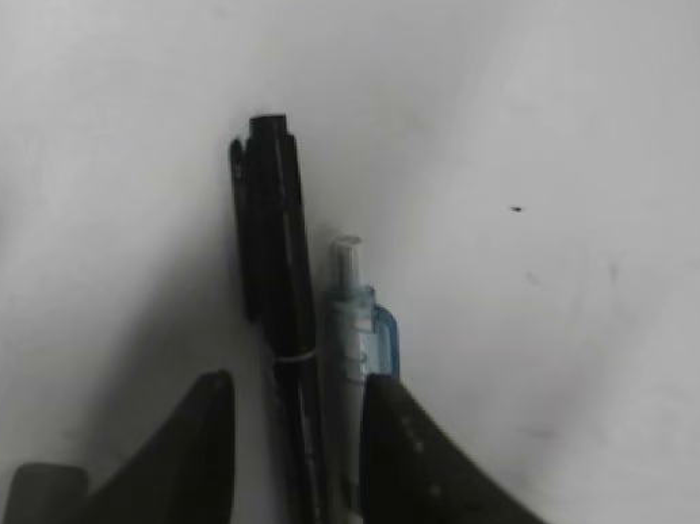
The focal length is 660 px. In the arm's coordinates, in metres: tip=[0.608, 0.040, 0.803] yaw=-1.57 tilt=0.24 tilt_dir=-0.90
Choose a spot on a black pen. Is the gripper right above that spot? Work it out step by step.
Black pen: at (270, 209)
Spot straight below the gripper: (280, 397)
Offset right in the image ≈ -0.002 m
Offset up in the image ≈ 0.040 m
Image right, in the arm's axes = (cos(yaw), sin(yaw)) = (cos(-1.57), sin(-1.57)) = (0.001, -1.000)
Image up, in the arm's axes = (-sin(yaw), cos(yaw)) = (1.000, 0.001)
Move = offset right * image right + offset up * image up = -0.002 * (0.001, -1.000) + 0.040 * (1.000, 0.001) = (0.040, 0.002) m
Goal = tip + move = (0.608, 0.040) + (0.040, 0.002) = (0.648, 0.042) m
Distance to move = sqrt(0.040^2 + 0.002^2) = 0.040 m
Lined up (within 0.02 m)? 0.040 >= 0.02, so no
